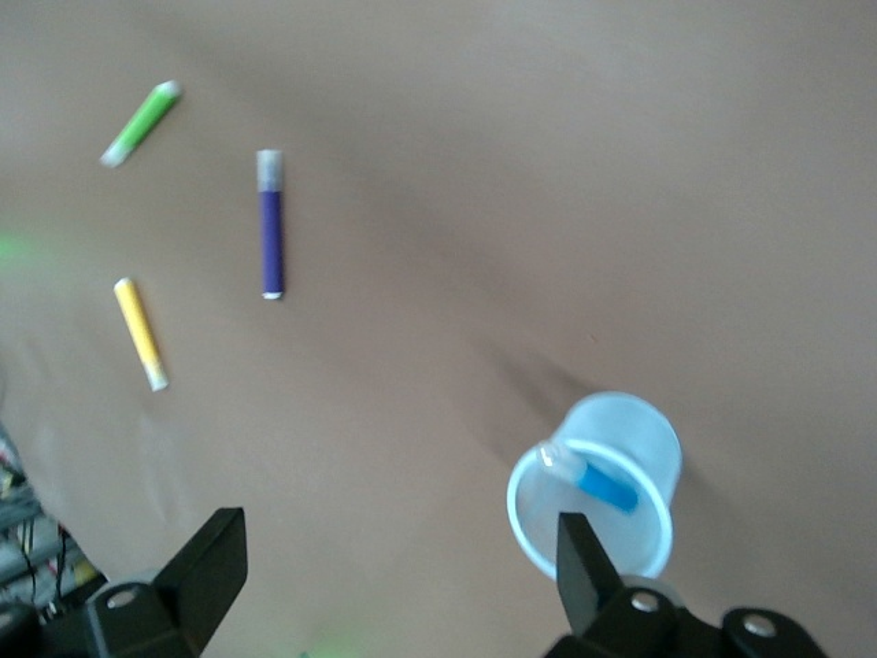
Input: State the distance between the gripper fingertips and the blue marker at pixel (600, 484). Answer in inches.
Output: My estimate: 7.6in.
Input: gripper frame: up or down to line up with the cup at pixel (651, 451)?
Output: It's down.
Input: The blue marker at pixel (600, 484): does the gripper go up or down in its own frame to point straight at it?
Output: Move the gripper down.
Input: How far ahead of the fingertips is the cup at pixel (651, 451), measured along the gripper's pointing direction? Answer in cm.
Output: Roughly 13.6cm.
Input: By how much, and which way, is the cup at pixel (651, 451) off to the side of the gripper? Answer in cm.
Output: 13.3cm right.
